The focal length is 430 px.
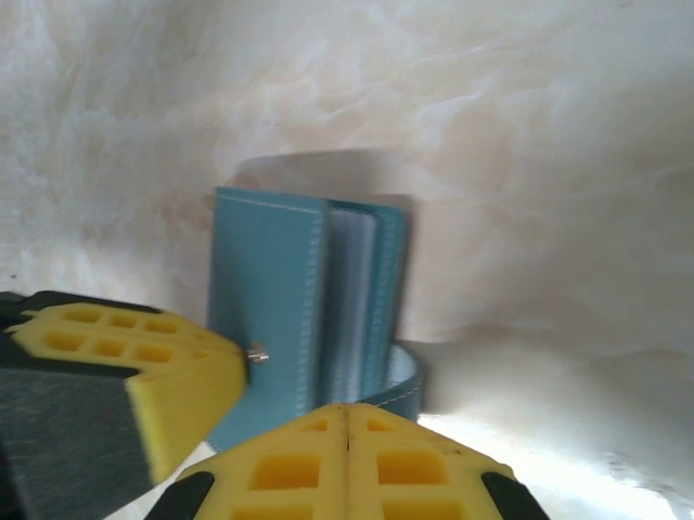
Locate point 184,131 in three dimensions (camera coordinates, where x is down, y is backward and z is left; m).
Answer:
(-0.063, -0.201, 0.077)

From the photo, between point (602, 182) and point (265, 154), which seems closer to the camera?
point (602, 182)

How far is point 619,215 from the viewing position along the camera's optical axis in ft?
0.32

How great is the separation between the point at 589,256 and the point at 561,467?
2.16 inches

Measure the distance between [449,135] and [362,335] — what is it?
64 mm

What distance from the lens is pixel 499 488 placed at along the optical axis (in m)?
0.06

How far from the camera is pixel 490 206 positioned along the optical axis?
116mm

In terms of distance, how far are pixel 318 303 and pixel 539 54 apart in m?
0.09

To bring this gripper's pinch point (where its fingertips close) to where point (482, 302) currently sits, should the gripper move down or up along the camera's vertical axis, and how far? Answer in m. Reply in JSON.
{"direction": "up", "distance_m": 0.025}

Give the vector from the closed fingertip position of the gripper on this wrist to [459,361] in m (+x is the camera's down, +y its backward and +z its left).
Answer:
(-0.007, -0.031, -0.032)

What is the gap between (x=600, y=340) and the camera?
0.335 ft

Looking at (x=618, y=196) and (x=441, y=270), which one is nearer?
(x=618, y=196)

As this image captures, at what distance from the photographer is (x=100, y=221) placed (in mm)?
261

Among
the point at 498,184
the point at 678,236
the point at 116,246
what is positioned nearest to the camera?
the point at 678,236

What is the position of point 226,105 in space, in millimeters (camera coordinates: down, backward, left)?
(-68, -182, 52)

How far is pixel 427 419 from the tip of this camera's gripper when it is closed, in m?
0.05

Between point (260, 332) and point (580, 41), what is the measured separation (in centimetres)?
11.9

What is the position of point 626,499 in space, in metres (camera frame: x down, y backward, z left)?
(0.056, -0.100, -0.066)

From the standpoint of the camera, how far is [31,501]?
0.11m

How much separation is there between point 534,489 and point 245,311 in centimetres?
10.1

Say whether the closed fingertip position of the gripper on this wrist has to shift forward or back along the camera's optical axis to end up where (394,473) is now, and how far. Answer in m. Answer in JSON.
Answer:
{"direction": "back", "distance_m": 0.022}

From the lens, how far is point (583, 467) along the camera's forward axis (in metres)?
0.10

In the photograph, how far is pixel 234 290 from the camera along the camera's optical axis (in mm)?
151

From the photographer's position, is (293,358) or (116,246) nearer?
(293,358)

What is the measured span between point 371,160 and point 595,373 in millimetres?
88

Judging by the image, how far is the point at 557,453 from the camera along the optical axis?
0.358 feet

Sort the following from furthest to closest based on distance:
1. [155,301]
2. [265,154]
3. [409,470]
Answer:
[155,301], [265,154], [409,470]
